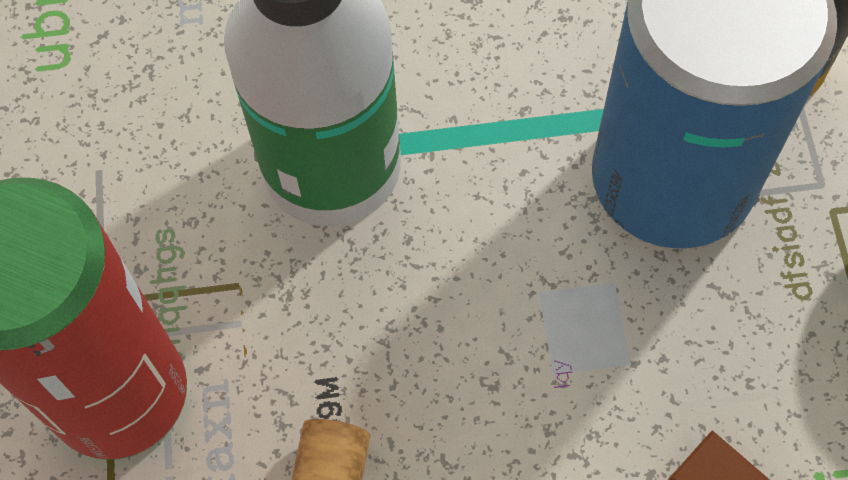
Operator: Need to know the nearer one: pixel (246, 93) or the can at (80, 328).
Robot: can at (80, 328)
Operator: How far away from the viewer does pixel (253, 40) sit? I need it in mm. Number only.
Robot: 418
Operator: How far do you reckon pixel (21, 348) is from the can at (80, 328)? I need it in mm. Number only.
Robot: 17
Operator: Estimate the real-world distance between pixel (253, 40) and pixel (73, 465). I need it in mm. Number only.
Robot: 175
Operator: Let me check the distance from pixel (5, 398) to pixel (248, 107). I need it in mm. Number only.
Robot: 150
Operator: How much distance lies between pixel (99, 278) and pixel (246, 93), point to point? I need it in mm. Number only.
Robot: 97
